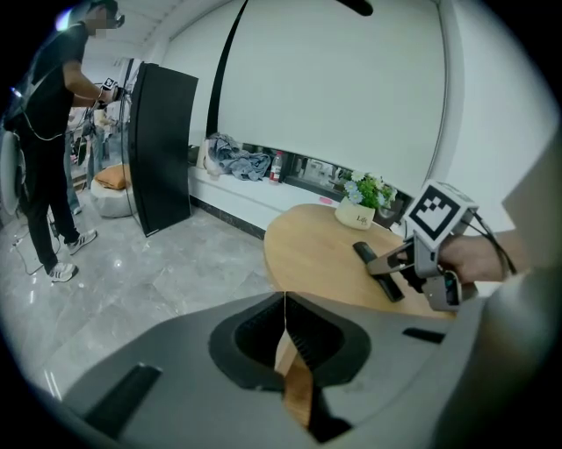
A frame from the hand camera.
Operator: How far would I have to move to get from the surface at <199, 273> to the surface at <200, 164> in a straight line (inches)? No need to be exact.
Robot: Approximately 33 inches.
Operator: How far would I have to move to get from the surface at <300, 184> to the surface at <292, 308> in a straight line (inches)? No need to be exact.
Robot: Approximately 39 inches.
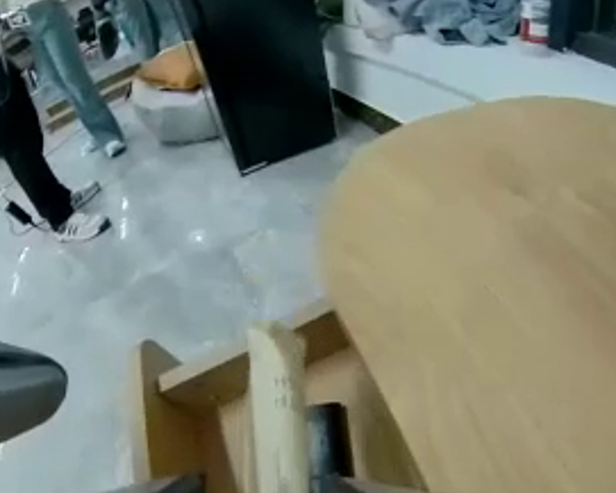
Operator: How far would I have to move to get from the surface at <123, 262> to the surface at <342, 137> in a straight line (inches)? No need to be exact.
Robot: Approximately 37 inches.
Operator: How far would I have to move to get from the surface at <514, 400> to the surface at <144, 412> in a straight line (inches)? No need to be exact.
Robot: Approximately 9 inches.
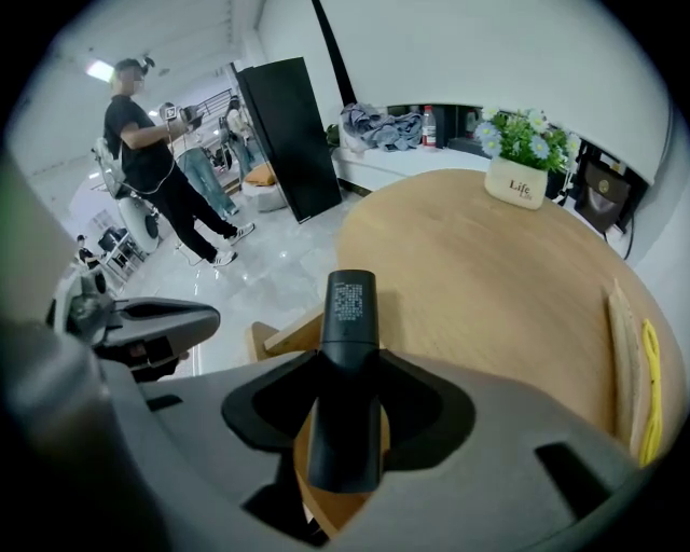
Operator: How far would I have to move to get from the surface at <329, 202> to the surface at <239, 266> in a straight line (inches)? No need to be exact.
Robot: Approximately 32 inches.
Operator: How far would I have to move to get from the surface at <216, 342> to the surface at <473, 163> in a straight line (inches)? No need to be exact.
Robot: Approximately 59 inches.
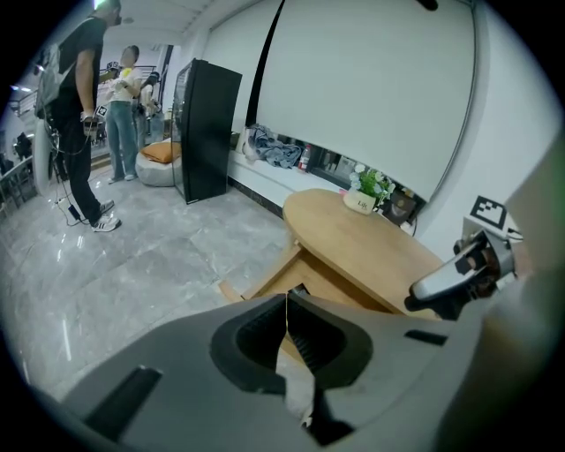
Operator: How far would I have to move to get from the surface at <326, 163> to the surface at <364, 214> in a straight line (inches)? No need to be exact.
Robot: Approximately 33 inches.
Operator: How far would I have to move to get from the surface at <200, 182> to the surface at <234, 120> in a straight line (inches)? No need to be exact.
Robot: Approximately 36 inches.
